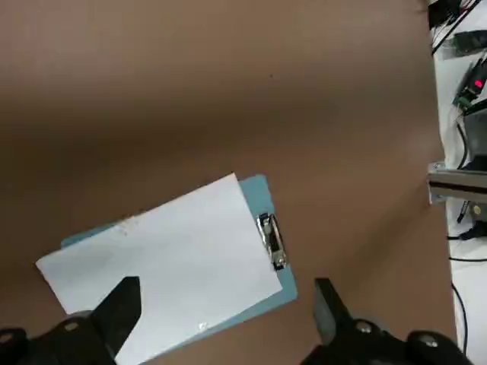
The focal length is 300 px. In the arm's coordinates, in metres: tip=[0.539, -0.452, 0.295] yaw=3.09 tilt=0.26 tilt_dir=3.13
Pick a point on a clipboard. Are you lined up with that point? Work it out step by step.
Clipboard: at (254, 186)
Where the gripper would land: (192, 198)
Gap right in the image ~ 0.095 m
Gap up in the image ~ 0.015 m
Image right, in the arm's axes = (cos(yaw), sin(yaw)) = (cos(3.09), sin(3.09)) = (-0.999, 0.052)
Image up, in the arm's axes = (-sin(yaw), cos(yaw)) = (-0.052, -0.999)
Move = gap right * image right + gap up * image up = 0.095 * (-0.999, 0.052) + 0.015 * (-0.052, -0.999) = (-0.096, -0.010) m
Goal = tip + move = (0.539, -0.452) + (-0.096, -0.010) = (0.443, -0.462) m
Length of the move = sqrt((-0.096)**2 + (-0.010)**2) = 0.097 m
Lined up (within 0.02 m)? 0.097 >= 0.02, so no
